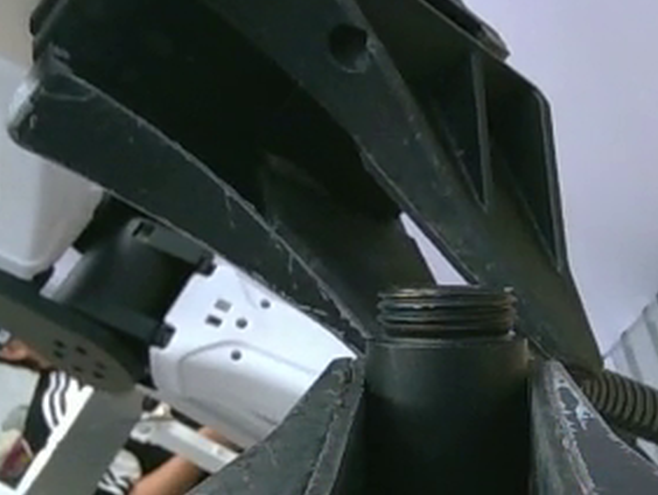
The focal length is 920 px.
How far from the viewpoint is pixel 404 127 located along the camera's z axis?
0.18 metres

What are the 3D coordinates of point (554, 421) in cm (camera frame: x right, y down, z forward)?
(2.7, 2.1, 10.9)

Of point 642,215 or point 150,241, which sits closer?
point 150,241

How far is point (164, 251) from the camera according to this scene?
1.695 ft

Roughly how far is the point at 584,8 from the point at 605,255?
0.676 feet

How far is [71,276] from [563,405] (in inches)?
16.49

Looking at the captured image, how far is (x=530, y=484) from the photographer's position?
4.83 inches

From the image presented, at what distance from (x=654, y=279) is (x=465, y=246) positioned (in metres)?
0.62

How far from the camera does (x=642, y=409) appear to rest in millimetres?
179

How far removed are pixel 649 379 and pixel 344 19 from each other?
592mm

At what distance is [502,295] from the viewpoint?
0.13m

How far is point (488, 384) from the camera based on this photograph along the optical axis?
0.401 feet

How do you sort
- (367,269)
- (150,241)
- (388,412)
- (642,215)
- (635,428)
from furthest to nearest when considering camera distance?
(642,215), (150,241), (367,269), (635,428), (388,412)

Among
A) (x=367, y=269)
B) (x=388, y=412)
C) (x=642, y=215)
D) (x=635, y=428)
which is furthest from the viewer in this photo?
(x=642, y=215)

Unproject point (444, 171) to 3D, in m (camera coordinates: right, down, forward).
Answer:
(0.023, -0.015, 0.178)

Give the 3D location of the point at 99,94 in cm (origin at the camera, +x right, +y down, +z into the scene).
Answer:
(-4.5, -3.0, 19.1)

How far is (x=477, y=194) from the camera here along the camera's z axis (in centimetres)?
18.6

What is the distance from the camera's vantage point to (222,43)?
0.662ft

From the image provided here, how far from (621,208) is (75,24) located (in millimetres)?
610

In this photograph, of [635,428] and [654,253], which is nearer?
[635,428]

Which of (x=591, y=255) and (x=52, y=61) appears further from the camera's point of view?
(x=591, y=255)

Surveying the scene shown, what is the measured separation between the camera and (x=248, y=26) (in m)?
0.18

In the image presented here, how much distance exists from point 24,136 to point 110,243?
323 mm
